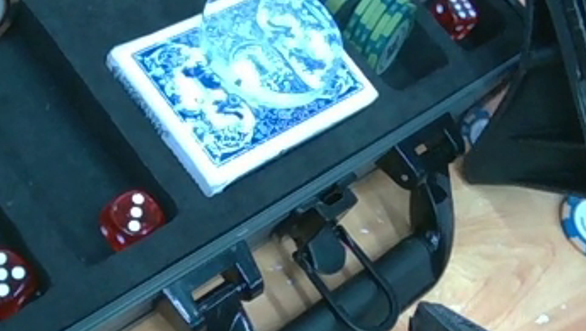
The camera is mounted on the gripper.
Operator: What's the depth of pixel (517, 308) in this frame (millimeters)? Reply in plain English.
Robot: Along the camera's viewing axis, pixel (517, 308) is 356 millimeters out.
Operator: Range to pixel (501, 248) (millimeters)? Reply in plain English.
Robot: The depth of pixel (501, 248) is 371 millimeters.
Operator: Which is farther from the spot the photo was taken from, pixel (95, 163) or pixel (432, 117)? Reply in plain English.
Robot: Comparing pixel (95, 163) with pixel (432, 117), the object at greater depth is pixel (432, 117).
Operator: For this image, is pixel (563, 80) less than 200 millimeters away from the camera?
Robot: No.
